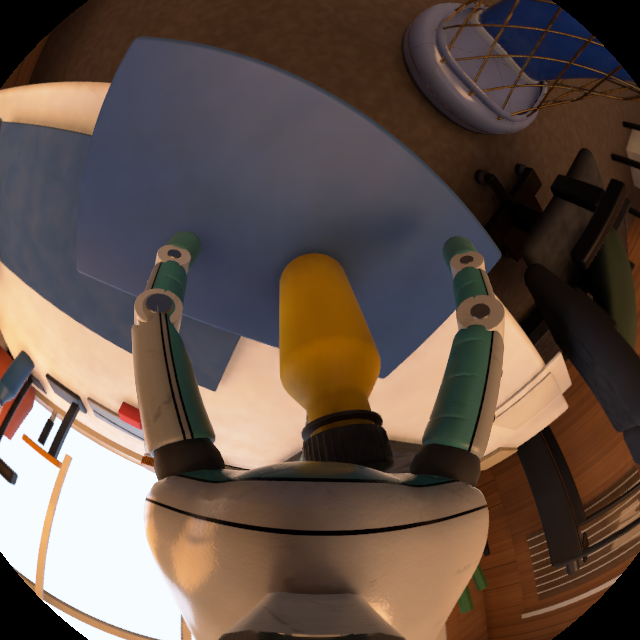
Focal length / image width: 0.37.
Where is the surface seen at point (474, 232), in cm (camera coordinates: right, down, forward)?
(11.7, -6.6, 14.6)

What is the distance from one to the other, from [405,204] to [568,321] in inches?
20.54

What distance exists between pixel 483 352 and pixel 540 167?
1401 millimetres

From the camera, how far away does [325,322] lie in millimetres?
93

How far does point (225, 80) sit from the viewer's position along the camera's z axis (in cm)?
7.0

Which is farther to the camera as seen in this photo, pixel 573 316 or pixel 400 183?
pixel 573 316

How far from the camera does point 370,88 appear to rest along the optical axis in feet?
1.77

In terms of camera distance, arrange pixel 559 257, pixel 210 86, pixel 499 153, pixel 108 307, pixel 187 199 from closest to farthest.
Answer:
pixel 210 86 → pixel 187 199 → pixel 108 307 → pixel 559 257 → pixel 499 153

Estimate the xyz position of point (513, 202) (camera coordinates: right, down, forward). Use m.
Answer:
(0.813, -0.494, 0.678)

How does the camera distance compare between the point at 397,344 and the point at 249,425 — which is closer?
the point at 397,344

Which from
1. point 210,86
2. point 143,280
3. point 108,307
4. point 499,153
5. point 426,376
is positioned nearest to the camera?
point 210,86

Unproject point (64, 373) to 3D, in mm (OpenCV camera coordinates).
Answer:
(-556, 116, 291)

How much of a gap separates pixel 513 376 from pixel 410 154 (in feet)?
1.33

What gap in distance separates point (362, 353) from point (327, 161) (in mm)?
102

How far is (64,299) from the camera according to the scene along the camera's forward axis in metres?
0.17

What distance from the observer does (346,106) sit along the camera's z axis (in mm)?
90

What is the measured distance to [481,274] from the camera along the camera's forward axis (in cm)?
7.9

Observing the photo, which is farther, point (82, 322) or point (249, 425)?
point (249, 425)

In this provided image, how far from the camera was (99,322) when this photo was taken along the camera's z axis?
0.20 meters

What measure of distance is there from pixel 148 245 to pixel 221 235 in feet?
0.17

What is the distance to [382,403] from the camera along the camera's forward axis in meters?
0.32

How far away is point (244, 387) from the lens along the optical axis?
0.29m

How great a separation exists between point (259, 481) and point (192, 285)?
0.15 metres
